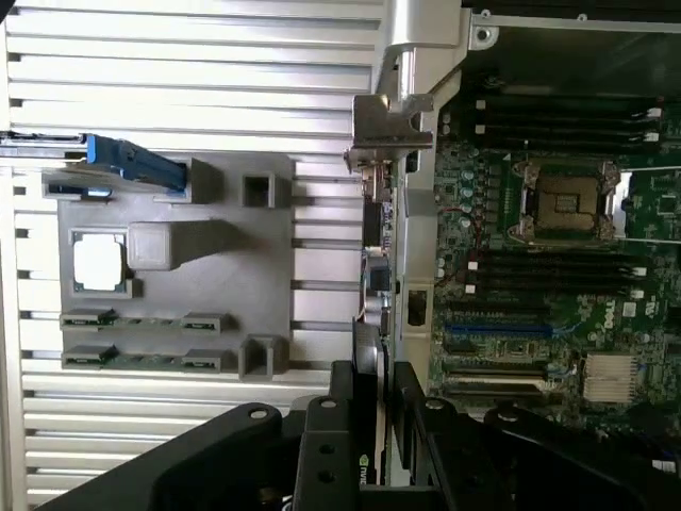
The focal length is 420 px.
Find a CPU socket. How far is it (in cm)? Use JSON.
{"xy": [568, 194], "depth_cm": 36.7}
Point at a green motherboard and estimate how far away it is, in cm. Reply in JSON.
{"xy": [557, 309], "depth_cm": 37.8}
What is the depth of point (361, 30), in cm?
37.4
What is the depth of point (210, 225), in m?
0.353
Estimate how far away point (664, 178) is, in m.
0.365
